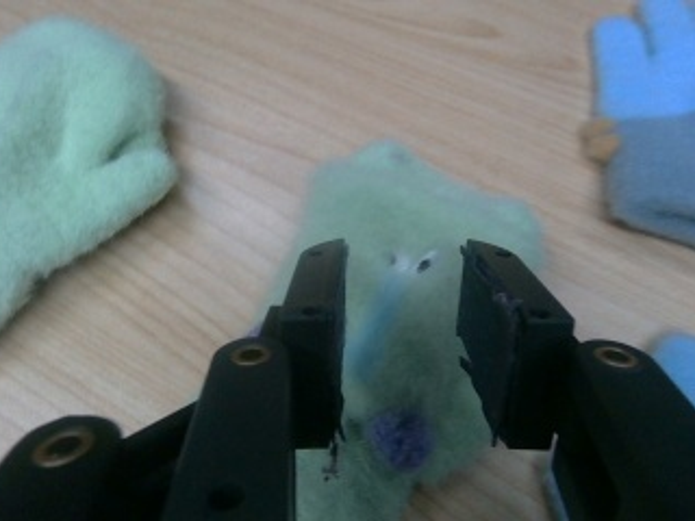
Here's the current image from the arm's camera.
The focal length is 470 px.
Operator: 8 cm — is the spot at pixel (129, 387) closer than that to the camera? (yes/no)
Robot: no
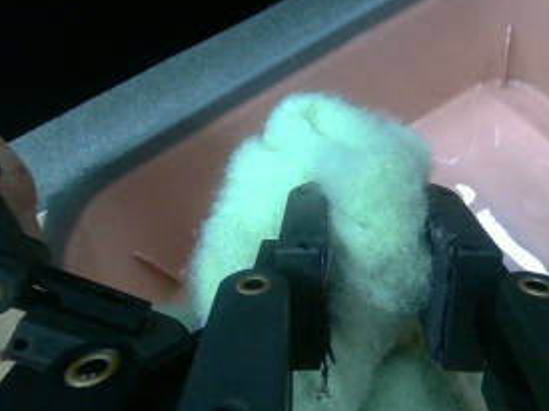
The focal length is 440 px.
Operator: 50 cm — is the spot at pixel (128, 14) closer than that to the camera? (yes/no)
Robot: no
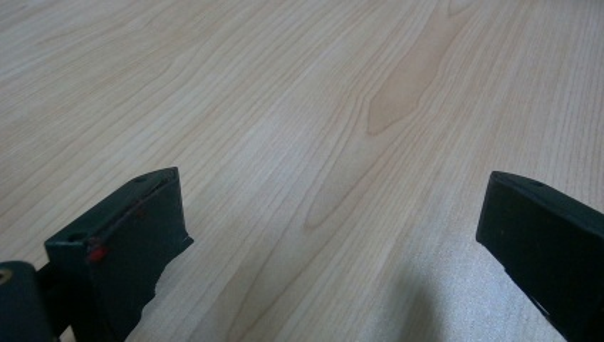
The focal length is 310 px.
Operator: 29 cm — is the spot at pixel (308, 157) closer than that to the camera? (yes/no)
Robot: yes
